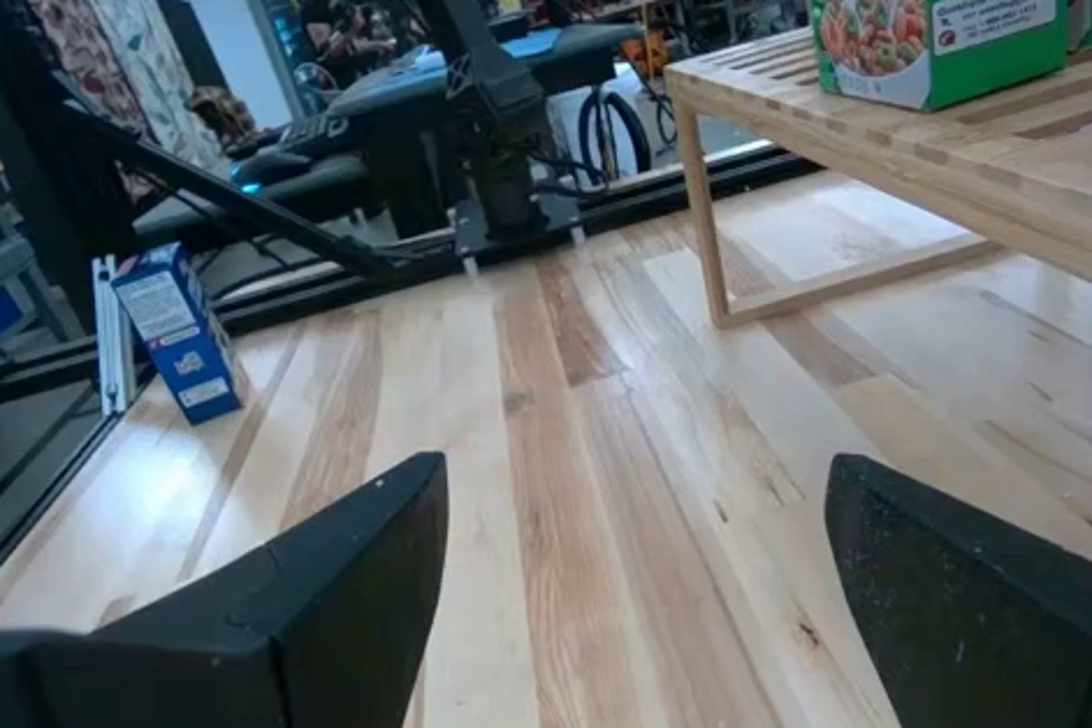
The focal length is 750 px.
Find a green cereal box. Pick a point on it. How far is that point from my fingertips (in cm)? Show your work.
Where the fingertips would meet: at (644, 487), depth: about 10.9 cm
Green cereal box: at (937, 8), depth: about 20.2 cm
Ahead = object depth - fingertip depth = 20.2 - 10.9 = 9.3 cm
Right of the fingertips: about 8.9 cm
Down from the fingertips: about -11.4 cm
Straight-line distance = sqrt(ahead^2 + right^2 + down^2) = sqrt(9.3^2 + 8.9^2 + (-11.4)^2) = 17.2 cm
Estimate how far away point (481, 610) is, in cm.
33.2
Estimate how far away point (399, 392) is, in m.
0.54
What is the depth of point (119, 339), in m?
0.66
